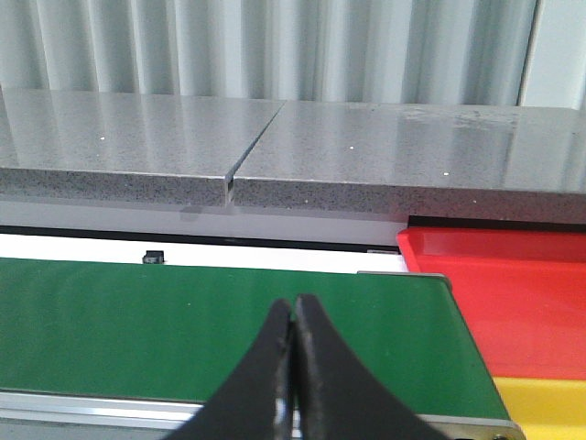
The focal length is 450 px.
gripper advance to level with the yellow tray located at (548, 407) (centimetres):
15.7
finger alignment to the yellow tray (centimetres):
right by 18.0 / down by 17.5
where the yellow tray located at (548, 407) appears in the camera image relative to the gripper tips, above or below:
below
